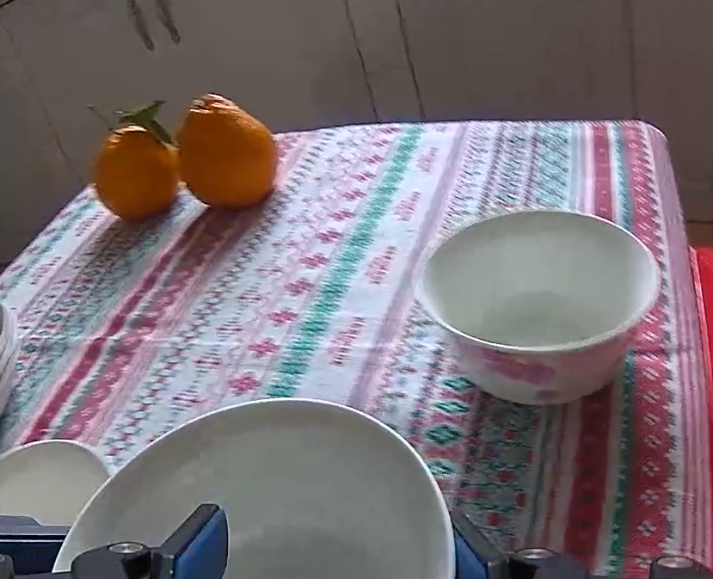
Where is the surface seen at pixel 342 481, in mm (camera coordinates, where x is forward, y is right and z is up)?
(157, -3, -48)

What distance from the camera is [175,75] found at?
3.877ft

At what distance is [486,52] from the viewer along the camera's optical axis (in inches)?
40.16

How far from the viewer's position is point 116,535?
6.00 inches

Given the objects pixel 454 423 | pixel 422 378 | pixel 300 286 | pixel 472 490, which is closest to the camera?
pixel 472 490

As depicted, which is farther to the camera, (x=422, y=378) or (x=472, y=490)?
(x=422, y=378)

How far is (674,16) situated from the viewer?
2.877 feet

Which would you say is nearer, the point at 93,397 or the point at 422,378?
the point at 422,378

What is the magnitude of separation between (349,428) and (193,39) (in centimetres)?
113.8

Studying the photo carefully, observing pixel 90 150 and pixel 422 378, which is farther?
pixel 90 150

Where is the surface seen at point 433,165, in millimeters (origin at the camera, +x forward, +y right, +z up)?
(499, 61, 99)

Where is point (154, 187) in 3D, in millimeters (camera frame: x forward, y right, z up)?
(526, -171, 90)

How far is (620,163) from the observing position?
1.470 ft

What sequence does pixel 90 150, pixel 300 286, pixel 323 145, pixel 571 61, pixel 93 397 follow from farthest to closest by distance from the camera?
pixel 90 150, pixel 571 61, pixel 323 145, pixel 300 286, pixel 93 397

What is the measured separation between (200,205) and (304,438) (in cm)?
40.7

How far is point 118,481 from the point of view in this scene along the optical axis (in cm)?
15.7

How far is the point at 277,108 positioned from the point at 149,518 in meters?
1.111

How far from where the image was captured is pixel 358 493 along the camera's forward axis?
0.505 feet

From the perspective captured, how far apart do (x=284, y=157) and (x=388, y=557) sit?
467mm

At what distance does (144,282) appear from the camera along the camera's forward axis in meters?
0.459

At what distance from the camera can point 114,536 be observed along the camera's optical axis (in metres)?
0.152

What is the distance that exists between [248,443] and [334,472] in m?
0.025

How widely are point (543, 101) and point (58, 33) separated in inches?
37.85
